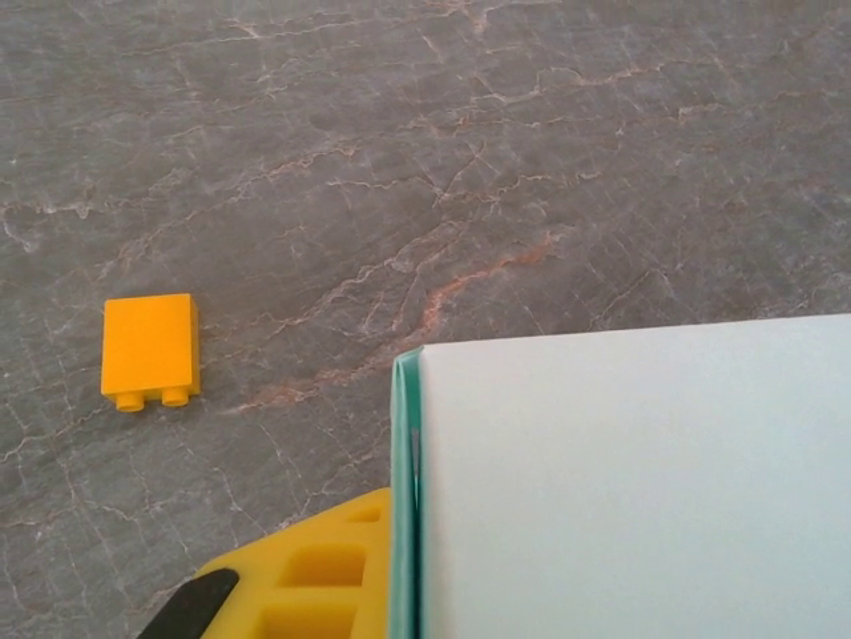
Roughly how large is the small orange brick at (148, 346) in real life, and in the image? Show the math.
Actual size ≈ 4.0 cm
Endpoints: (145, 297), (152, 399)
Size in the image = sqrt((152 - 145)^2 + (399 - 297)^2) = 102 px
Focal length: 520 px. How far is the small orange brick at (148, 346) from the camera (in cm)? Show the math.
Distance = focal length * actual size / size in the image = 520 * 4.0 / 102 = 20.4 cm
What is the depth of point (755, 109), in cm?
33.8
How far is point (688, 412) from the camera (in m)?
0.06
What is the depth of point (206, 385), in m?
0.21
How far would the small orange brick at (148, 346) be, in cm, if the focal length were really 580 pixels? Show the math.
Distance = focal length * actual size / size in the image = 580 * 4.0 / 102 = 22.7 cm
